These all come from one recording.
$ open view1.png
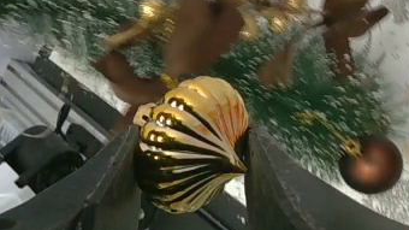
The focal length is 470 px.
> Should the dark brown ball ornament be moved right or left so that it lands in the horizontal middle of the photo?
Left.
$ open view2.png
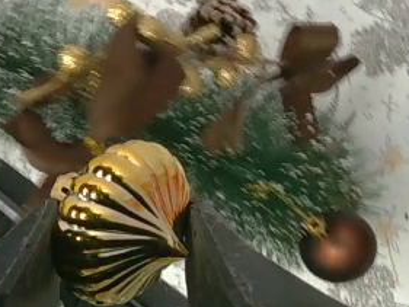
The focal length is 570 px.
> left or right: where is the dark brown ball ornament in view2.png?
Right.
